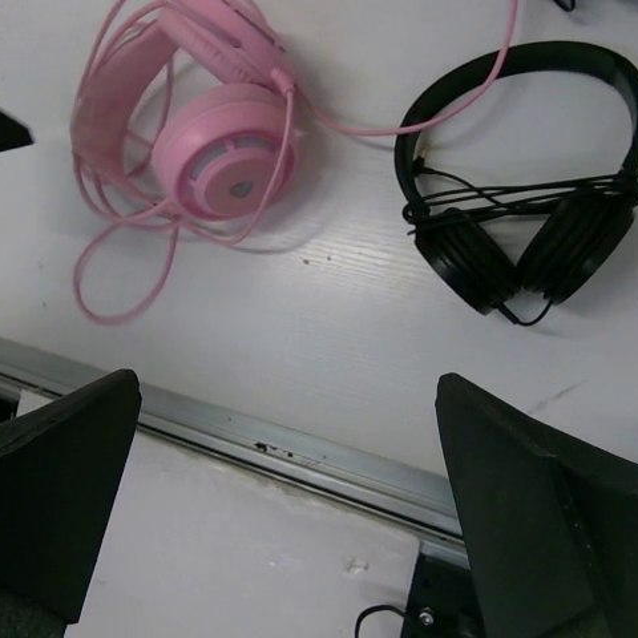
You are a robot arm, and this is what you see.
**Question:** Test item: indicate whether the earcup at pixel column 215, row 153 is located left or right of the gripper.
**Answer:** left

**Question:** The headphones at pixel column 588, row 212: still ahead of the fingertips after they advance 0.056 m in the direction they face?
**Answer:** Yep.

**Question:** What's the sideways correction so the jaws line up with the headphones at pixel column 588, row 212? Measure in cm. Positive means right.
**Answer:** +15.5

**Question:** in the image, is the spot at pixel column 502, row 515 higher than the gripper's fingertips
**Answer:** Nope.

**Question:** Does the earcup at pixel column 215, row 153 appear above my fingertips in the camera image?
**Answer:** Yep.

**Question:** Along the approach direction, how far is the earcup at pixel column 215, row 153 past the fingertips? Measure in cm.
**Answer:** 21.6

